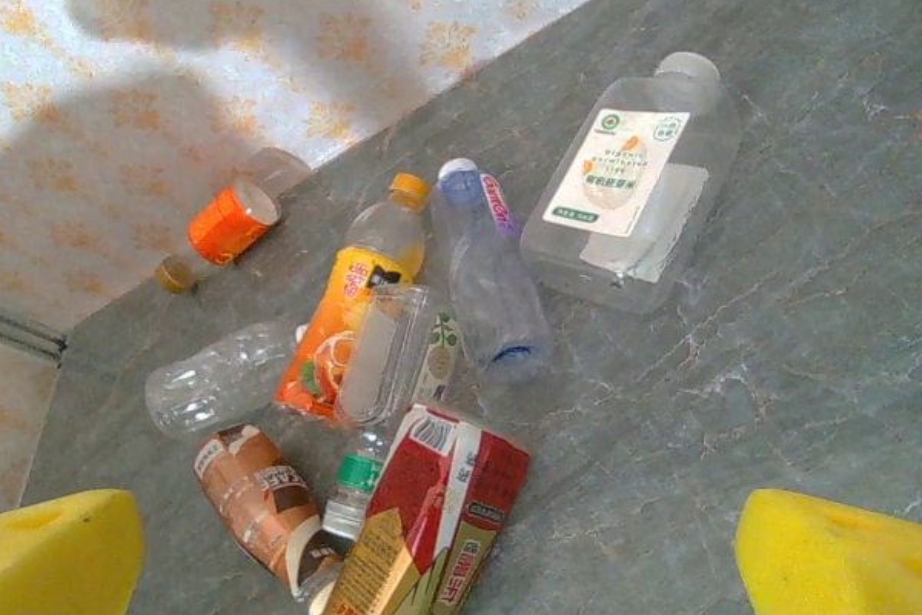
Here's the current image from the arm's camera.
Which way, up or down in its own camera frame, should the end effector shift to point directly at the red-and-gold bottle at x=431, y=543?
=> down
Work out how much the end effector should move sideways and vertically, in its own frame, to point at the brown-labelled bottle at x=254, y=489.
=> left 123 millimeters and down 223 millimeters
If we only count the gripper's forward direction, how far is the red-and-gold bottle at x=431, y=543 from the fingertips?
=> 148 millimeters
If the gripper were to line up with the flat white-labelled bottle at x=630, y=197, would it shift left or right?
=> right
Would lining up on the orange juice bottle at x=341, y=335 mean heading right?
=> no
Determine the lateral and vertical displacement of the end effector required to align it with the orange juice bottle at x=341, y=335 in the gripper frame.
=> left 67 millimeters and down 140 millimeters
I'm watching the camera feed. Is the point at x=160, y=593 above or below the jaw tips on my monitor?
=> below
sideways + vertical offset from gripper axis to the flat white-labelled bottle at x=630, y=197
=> right 110 millimeters and down 29 millimeters
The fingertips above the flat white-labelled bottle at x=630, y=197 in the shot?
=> no
